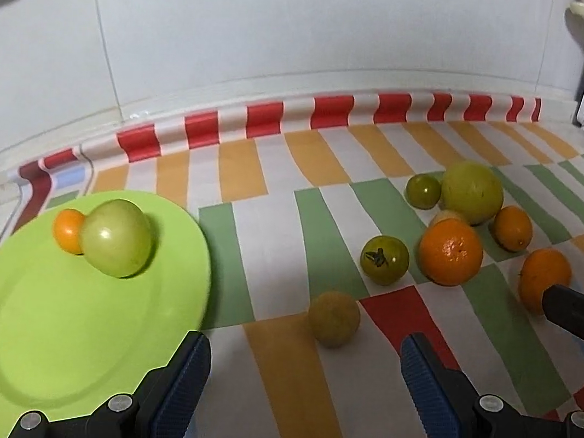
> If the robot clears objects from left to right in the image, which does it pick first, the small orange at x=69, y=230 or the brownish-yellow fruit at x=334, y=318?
The small orange
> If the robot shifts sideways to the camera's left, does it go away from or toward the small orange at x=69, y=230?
Toward
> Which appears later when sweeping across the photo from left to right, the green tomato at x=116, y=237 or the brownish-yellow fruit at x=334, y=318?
The brownish-yellow fruit
